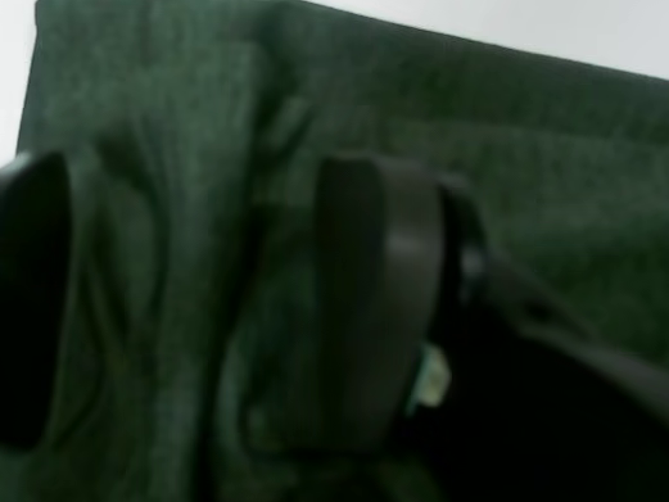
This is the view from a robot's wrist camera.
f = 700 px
**Question:** Estimate the distance from the camera to the T-shirt near (x=667, y=294). In centimetres, please. Round it. Leave out the unit.
**Answer:** 14

**Question:** Camera distance of the spot at (x=474, y=145)? In centimetres, please. Round it. Leave out the unit.
**Answer:** 14

**Question:** what depth is the spot at (x=85, y=3) at
In centimetres, please. Round it. Leave out the unit.
**Answer:** 14

**Question:** please estimate depth for the spot at (x=17, y=71)
In centimetres, please. Round it. Leave out the unit.
**Answer:** 14

